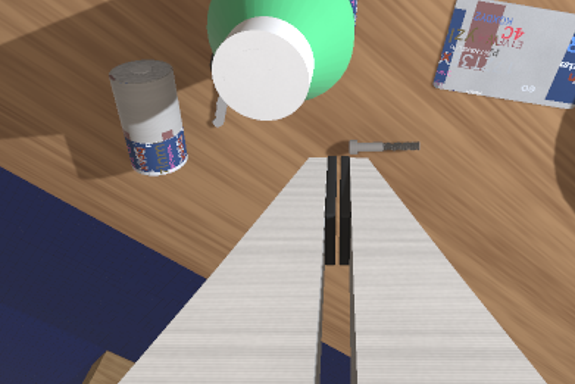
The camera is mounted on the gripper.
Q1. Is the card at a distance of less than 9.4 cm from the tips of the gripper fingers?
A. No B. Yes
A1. A. No

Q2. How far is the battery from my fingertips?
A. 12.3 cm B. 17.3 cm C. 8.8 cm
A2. B. 17.3 cm

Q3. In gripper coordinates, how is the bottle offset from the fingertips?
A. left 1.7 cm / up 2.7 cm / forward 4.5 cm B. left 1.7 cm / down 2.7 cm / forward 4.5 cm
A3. A. left 1.7 cm / up 2.7 cm / forward 4.5 cm

